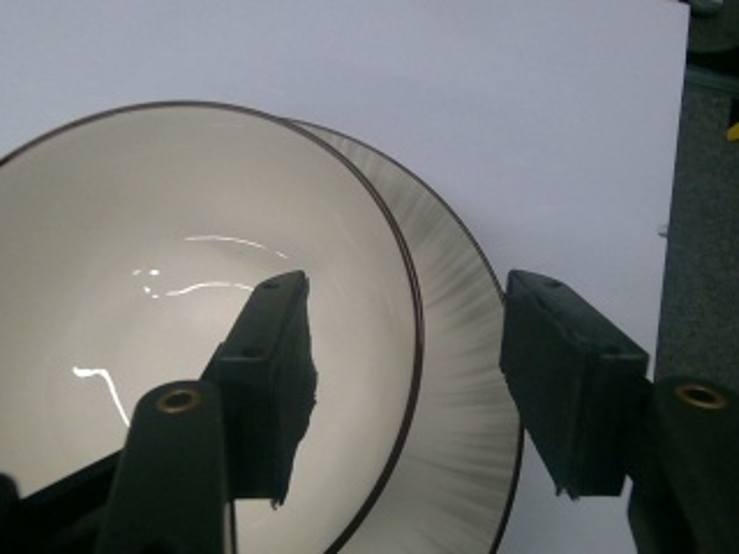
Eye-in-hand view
farther of the bowl seen at (151, 335) and the spot at (677, 529):
bowl seen at (151, 335)
camera-to-spot at (700, 345) distance (m):
0.824
farther from camera (the spot at (719, 333) vs the spot at (356, 91)):
spot at (719, 333)
proximity winner the spot at (185, 116) vs the spot at (165, 340):
spot at (185, 116)
